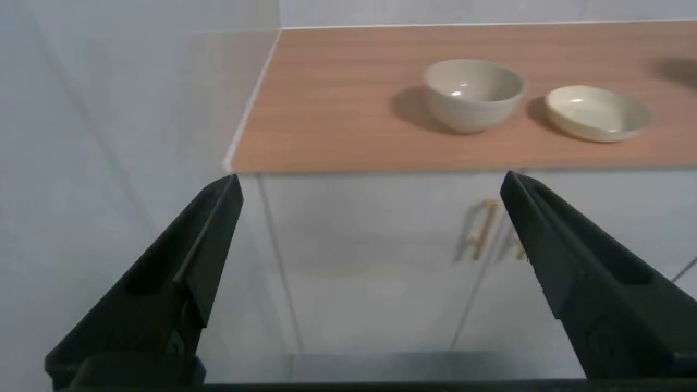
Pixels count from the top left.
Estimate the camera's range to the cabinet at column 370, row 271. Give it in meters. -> 0.665 meters
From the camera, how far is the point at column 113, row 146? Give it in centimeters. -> 23.5 centimeters
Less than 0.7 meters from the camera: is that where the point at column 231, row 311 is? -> Yes
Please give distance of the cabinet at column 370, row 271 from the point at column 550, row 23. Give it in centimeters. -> 76.4 centimeters
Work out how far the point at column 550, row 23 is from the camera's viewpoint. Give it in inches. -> 34.1 inches
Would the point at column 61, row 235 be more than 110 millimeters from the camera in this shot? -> Yes
